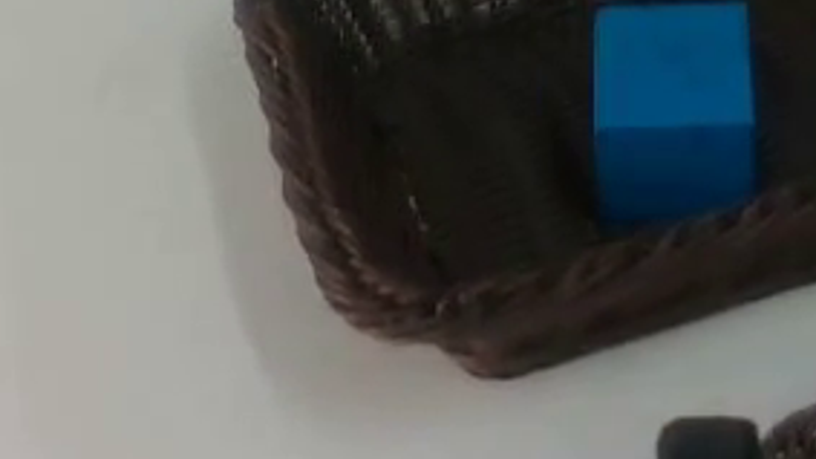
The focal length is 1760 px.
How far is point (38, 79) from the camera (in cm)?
65.6
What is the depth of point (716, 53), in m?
0.552
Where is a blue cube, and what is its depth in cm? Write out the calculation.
Pixel: (676, 96)
Edge pixels: (595, 114), (754, 114)
Size in pixels = 754 - 595 = 159 px
Physical size ~ 4.8 cm
Distance = focal length * physical size / size in pixels = 1760 * 4.8 / 159 = 53.1 cm
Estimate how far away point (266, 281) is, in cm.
58.5
